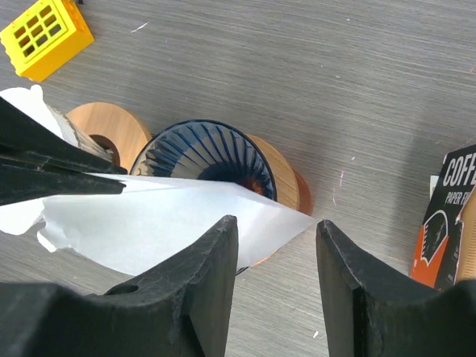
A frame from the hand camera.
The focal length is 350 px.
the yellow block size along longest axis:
10.6 cm.
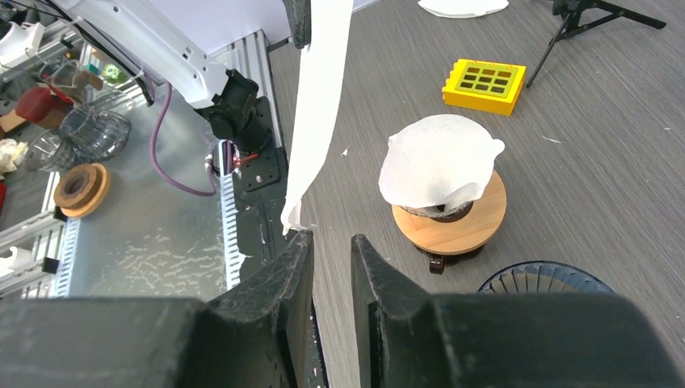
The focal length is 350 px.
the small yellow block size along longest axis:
10.1 cm.
